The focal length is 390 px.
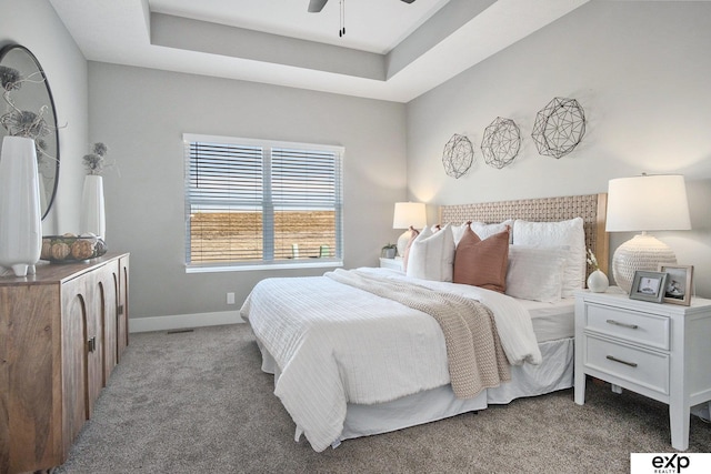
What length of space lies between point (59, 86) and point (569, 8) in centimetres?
393

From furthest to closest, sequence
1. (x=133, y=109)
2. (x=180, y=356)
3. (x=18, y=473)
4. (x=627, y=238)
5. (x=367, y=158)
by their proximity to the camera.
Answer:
(x=367, y=158)
(x=133, y=109)
(x=180, y=356)
(x=627, y=238)
(x=18, y=473)

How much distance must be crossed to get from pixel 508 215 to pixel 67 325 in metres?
3.26

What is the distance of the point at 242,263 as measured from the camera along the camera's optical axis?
4539mm

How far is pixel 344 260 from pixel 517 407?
9.64 feet

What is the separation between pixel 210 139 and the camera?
169 inches

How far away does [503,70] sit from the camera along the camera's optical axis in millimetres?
3611

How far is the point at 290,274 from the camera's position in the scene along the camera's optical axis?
464cm

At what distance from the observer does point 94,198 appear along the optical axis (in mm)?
3117

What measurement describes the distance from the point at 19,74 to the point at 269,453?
247 cm

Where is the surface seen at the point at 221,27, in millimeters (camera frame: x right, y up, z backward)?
(-1271, 1994, -3727)

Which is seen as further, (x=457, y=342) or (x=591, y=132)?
(x=591, y=132)

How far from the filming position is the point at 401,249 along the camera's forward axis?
4.66 meters

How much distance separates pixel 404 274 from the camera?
141 inches

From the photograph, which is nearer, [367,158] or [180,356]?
[180,356]

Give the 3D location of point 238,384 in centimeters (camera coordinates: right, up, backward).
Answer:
(-80, -101, -269)

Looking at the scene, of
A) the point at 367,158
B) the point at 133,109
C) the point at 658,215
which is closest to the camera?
the point at 658,215

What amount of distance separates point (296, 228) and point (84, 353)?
2886 mm

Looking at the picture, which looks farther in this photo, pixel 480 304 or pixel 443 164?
pixel 443 164

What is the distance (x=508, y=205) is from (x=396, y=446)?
241 centimetres

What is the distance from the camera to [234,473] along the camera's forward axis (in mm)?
1721

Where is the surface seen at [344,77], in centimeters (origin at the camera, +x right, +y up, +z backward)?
(-12, 175, -428)

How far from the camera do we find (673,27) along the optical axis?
7.72ft
